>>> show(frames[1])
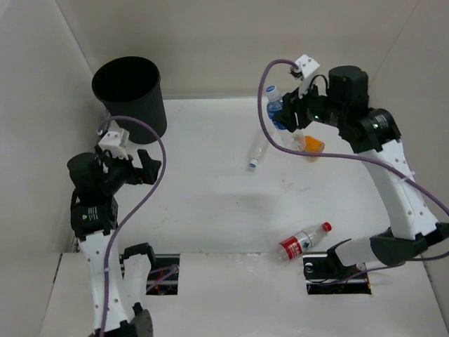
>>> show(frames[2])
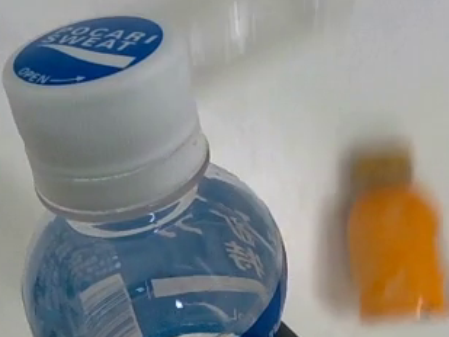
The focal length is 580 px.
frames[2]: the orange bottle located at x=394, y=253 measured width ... 6.2 cm.
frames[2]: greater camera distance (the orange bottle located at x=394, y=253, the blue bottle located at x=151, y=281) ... The orange bottle.
